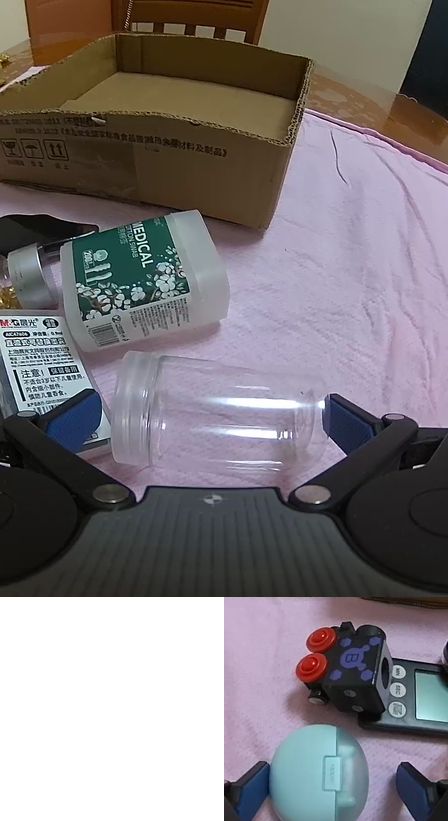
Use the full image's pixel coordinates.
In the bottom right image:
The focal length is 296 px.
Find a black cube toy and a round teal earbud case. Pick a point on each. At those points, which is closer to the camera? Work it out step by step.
Black cube toy: pixel (346, 669), depth ≈ 15.3 cm
Round teal earbud case: pixel (318, 780), depth ≈ 13.1 cm
Comparison: 13.1 < 15.3
Answer: round teal earbud case
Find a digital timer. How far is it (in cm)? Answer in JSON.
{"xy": [429, 697], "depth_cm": 17.8}
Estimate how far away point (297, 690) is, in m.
0.186
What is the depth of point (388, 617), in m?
0.220
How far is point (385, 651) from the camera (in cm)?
15.9
